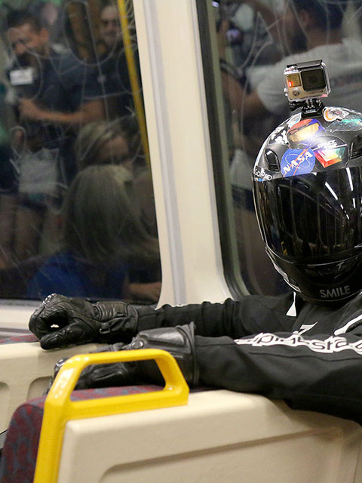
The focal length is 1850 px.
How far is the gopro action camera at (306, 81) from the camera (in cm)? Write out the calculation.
Edges: (284, 89), (329, 81)
Physical size ≈ 7.5 cm
Apparent size = √((329 − 284)² + (89 − 81)²) = 46 px
Distance from the camera = focal length × physical size ÷ apparent size = 1850 × 7.5 ÷ 46 = 301.6 cm
